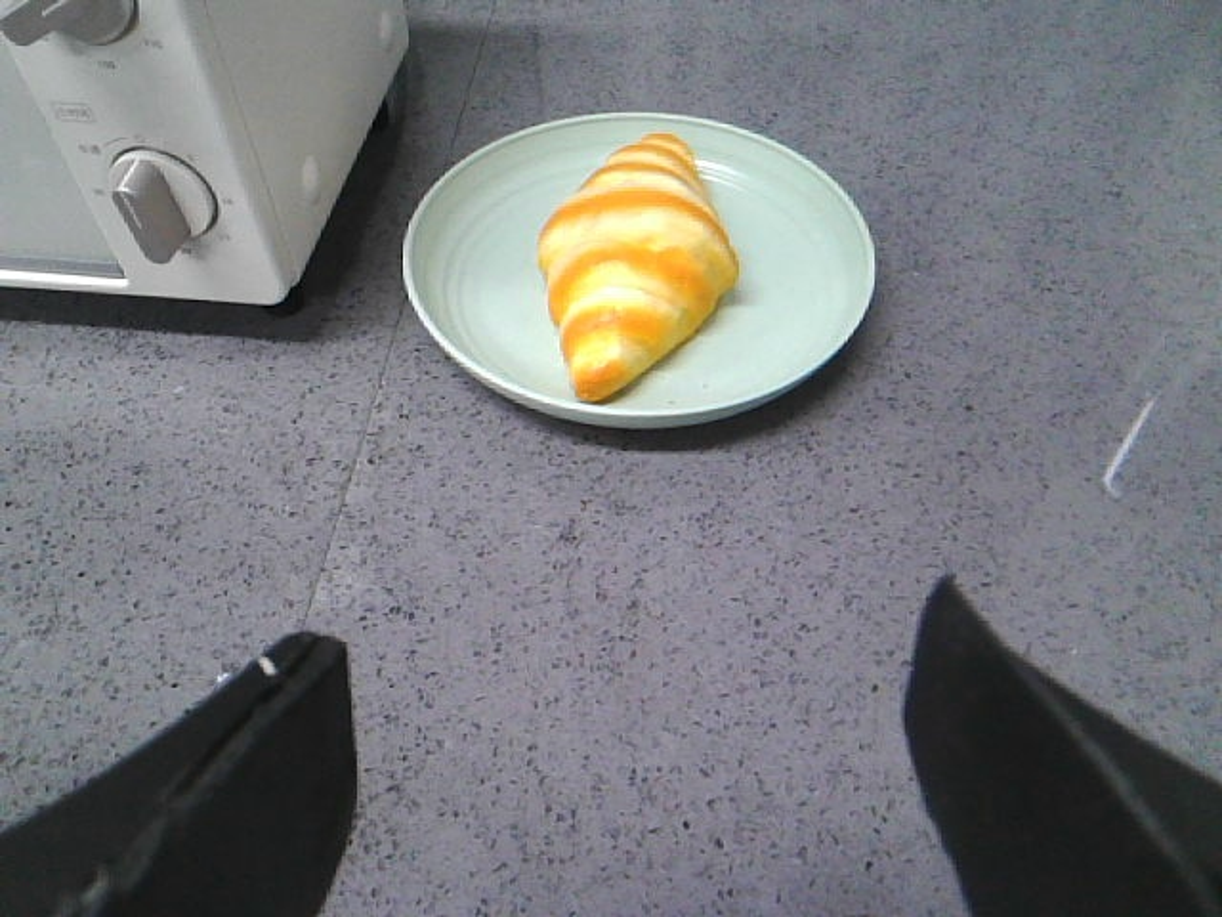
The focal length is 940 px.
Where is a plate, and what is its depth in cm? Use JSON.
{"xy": [799, 234], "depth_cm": 42.7}
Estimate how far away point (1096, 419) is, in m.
0.370
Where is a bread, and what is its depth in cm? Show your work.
Location: (638, 262)
Edges: (548, 300), (722, 226)
Size in pixels = √((722 − 548)² + (300 − 226)²) = 189 px
Actual size ≈ 7.5 cm
Distance from the camera = focal length × actual size / size in pixels = 940 × 7.5 / 189 = 37.3 cm
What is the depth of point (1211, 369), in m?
0.388
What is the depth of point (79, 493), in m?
0.347
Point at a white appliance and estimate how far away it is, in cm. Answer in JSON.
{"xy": [184, 134], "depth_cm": 31.2}
